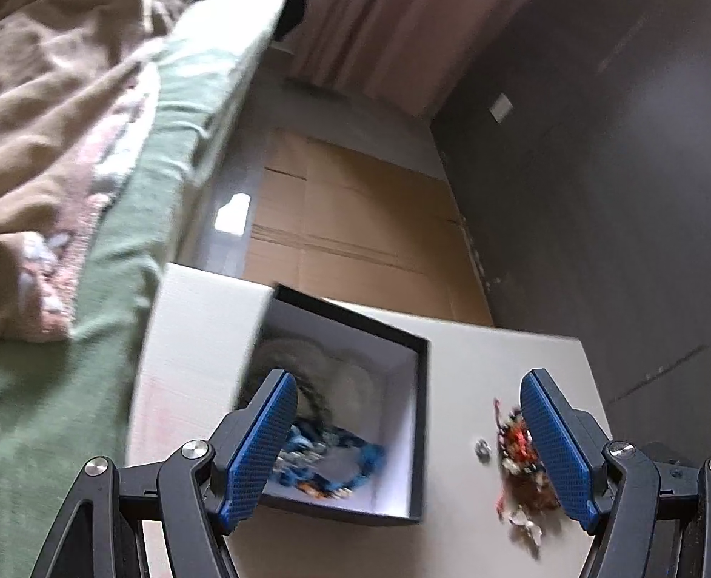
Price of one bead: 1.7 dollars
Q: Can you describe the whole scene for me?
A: A gripper with blue-padded fingers is held over a white surface in what looks like a bedroom. On the surface are an open box with some items inside and a small pile of colourful beaded things. A bed with green and brown covers is beside it, and flattened cardboard lies on the floor beyond.
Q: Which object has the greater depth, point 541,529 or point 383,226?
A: point 383,226
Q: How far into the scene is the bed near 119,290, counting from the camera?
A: roughly 234 mm
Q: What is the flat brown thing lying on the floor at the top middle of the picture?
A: It is a flattened piece of cardboard.
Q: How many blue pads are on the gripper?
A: There are two blue pads.
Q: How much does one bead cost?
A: One bead costs 1.7 dollars.
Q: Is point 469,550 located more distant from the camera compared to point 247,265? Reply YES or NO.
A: NO
